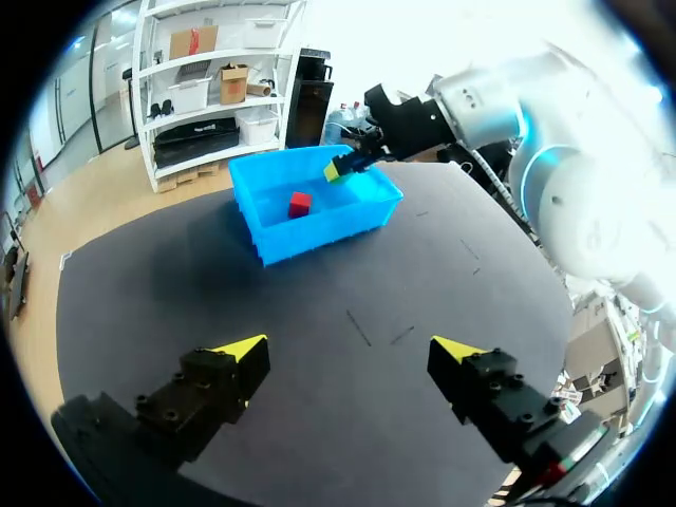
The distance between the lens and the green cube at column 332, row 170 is 28.4 centimetres.
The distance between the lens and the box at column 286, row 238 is 25.4 centimetres.
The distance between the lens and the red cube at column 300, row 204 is 31.2 centimetres.
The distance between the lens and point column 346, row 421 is 18.9 centimetres.
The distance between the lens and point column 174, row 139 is 106.4 centimetres.
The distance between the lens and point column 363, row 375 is 22.5 centimetres.
